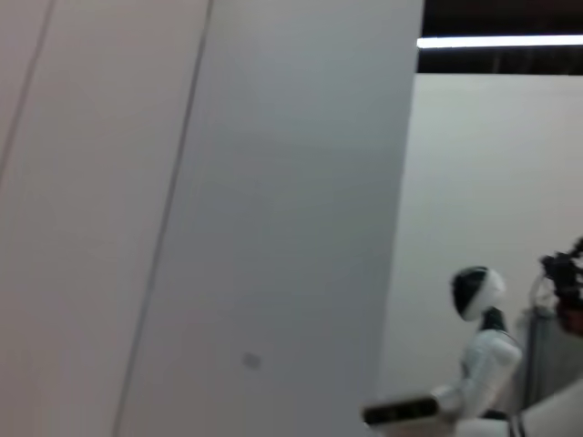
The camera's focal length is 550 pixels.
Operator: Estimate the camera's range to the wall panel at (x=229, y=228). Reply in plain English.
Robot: 0.94 metres from the camera.
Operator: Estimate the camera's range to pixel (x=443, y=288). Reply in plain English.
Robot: 2.51 metres from the camera.
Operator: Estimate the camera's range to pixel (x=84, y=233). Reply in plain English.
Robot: 0.73 metres from the camera.
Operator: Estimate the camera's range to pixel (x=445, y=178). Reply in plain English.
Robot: 2.63 metres from the camera.
